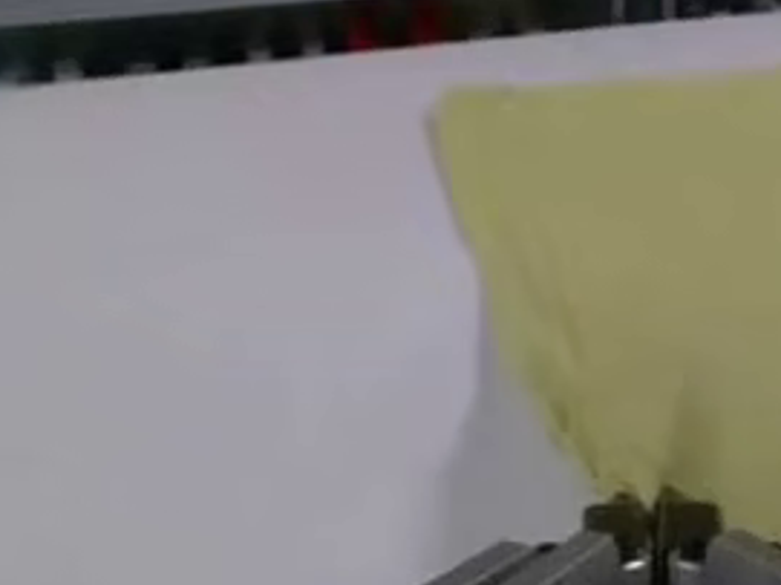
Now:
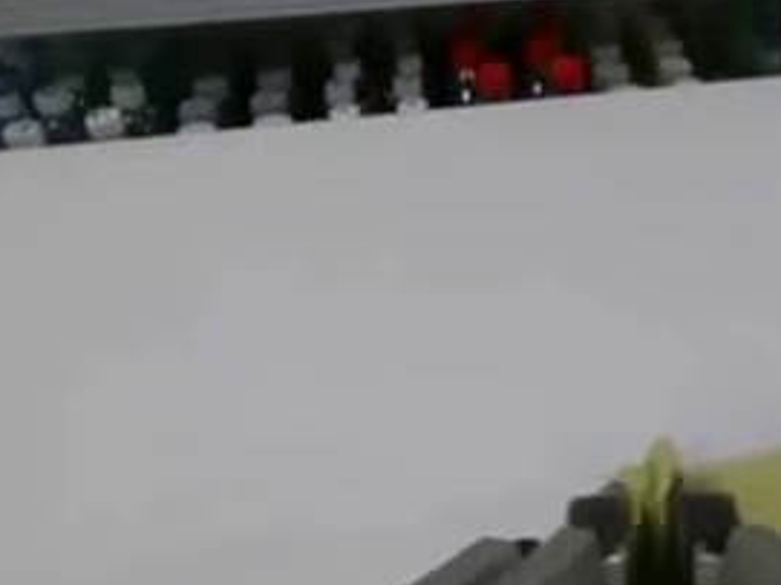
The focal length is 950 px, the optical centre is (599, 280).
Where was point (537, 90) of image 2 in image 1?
hidden
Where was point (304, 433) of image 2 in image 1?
[172, 226]
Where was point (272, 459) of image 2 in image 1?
[152, 237]
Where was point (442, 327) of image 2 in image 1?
[263, 176]
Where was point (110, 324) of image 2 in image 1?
[58, 180]
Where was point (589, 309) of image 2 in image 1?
[355, 167]
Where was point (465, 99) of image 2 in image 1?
hidden
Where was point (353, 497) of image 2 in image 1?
[196, 250]
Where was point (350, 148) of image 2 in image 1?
[221, 85]
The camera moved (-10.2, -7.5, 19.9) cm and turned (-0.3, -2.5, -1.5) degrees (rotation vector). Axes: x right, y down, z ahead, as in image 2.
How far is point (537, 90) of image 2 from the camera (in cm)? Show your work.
Match in image 1: hidden, so can't triangulate
Estimated depth ≈ 99.6 cm
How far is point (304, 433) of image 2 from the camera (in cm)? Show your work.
Match in image 1: (172, 226)
Lens distortion: small
Corrected for the turn = (172, 226) rotated by (0.3, 2.5, 1.5) degrees = (222, 212)
Parallax in y = 212 − 433 = -221 px
Pixels from centre = 212 − 280 = -68 px
Depth = (focal length × move down − pixels from centre × move ahead) ÷ parallax = (950 × (-7.5) − (-68) × 19.9) ÷ (-221) = (-7125 − (-1353.2)) ÷ (-221) = -5771.8 ÷ (-221) = 26.1 cm
